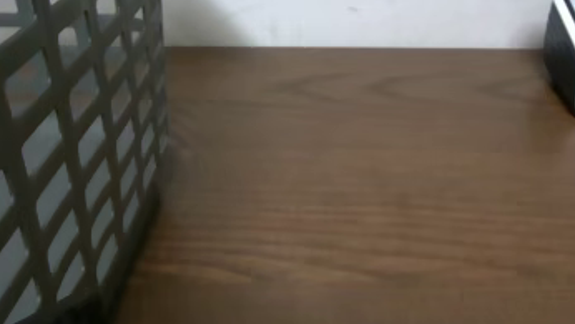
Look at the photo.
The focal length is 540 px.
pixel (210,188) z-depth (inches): 16
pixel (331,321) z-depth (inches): 12
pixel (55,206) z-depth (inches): 9
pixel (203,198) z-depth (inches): 16
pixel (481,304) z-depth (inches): 12
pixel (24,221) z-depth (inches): 8
